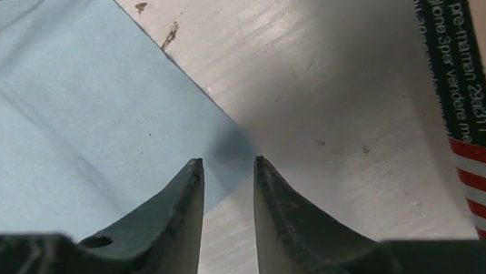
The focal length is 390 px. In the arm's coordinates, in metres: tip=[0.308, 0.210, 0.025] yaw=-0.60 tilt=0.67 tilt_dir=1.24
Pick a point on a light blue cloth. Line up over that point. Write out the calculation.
Light blue cloth: at (50, 118)
Spot straight below the gripper: (233, 158)
Gap right in the picture: about -0.083 m
Gap up in the picture: about 0.013 m
Picture right, in the arm's axes = (cos(yaw), sin(yaw)) = (cos(-0.60), sin(-0.60)) = (0.825, -0.565)
Picture up, in the arm's axes = (-sin(yaw), cos(yaw)) = (0.565, 0.825)
Move = gap right * picture right + gap up * picture up = -0.083 * (0.825, -0.565) + 0.013 * (0.565, 0.825) = (-0.061, 0.058) m
Goal = tip + move = (0.308, 0.210) + (-0.061, 0.058) = (0.247, 0.268) m
Length of the move = sqrt((-0.061)^2 + 0.058^2) = 0.084 m
Lined up to begin with (within 0.02 m)? 0.084 >= 0.02, so no
